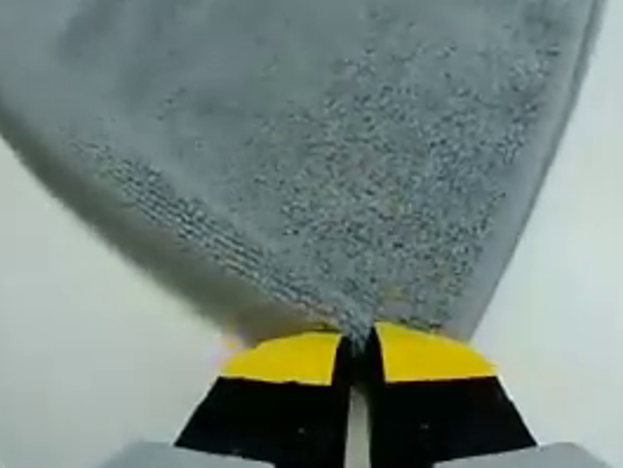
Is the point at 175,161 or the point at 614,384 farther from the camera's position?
the point at 175,161

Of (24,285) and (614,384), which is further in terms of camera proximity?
(24,285)

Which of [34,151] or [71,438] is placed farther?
[34,151]

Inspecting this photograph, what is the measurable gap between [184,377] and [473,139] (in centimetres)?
11.9

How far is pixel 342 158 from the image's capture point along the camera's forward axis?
0.158 meters

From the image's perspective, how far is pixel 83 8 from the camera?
18.6 centimetres

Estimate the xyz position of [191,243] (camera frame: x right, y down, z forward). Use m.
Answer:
(-0.038, 0.004, 0.155)

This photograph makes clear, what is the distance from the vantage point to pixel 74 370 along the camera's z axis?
14.4 cm

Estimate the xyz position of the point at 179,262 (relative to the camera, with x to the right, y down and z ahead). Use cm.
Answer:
(-4.1, 1.0, 15.4)

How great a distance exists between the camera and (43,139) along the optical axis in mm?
169

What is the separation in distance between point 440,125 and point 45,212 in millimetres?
142

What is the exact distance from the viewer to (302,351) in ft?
0.350

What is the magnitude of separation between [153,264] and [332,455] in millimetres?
97

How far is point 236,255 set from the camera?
153mm

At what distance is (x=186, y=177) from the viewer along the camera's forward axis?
6.33 inches

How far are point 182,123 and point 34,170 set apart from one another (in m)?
0.063

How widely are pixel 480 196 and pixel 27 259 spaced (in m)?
0.155

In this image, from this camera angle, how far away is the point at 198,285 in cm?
15.2

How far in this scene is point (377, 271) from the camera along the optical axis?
14.7cm

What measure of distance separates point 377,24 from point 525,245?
9.7cm

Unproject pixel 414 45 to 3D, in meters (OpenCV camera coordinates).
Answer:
(0.038, -0.068, 0.169)
